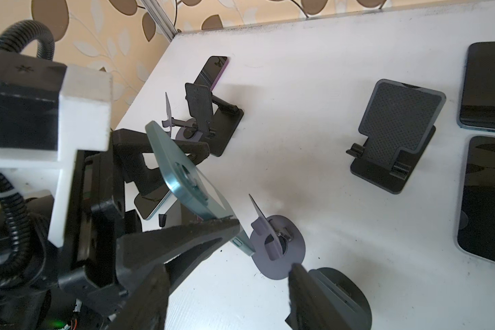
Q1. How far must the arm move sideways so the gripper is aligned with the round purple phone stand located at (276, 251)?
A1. Best guess: 2.9 inches right.

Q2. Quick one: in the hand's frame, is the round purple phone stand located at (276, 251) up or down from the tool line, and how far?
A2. You'd move 7.6 inches down.

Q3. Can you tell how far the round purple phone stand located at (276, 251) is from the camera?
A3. Maybe 13.4 inches.

